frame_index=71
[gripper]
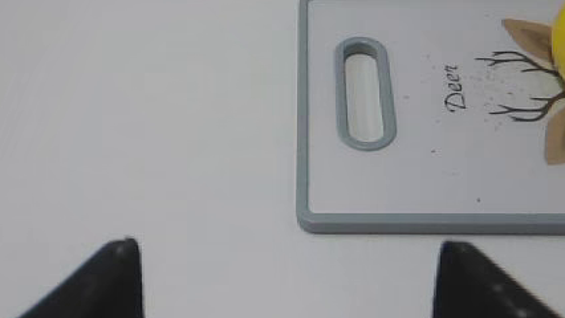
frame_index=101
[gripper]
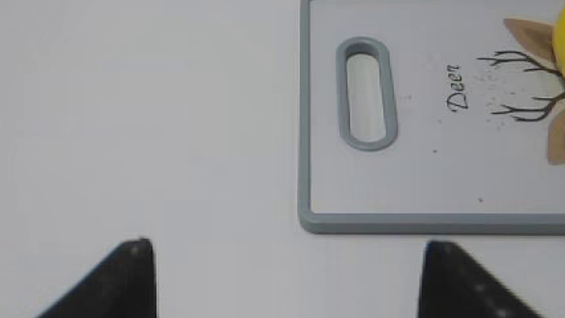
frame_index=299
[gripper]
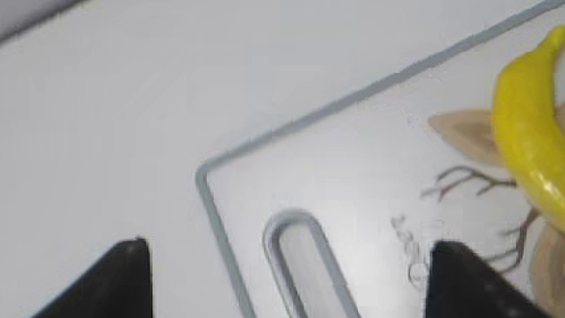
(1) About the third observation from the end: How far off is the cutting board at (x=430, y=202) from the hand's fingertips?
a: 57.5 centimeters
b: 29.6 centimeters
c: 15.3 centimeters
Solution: b
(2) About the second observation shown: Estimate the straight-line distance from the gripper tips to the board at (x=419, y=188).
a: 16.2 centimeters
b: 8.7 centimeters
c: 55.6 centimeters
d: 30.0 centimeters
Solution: d
